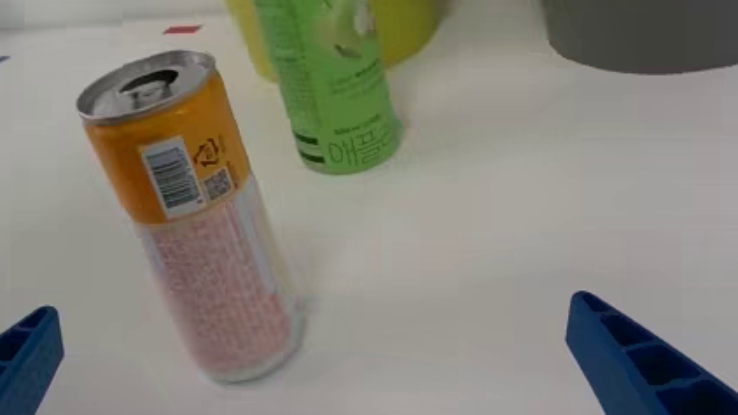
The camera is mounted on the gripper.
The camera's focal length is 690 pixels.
1. Is the can at [170, 144]'s width bigger than 100 mm? Reply YES or NO.
NO
2. What's the camera depth reading for the can at [170, 144]? Report lengths in millimetres. Reply in plain English.
Along the camera's viewing axis, the can at [170, 144] is 231 mm out.
3. Give me the longest visible dimension of the can at [170, 144]. Report lengths in millimetres. Reply in plain English.
The longest side of the can at [170, 144] is approximately 137 mm.
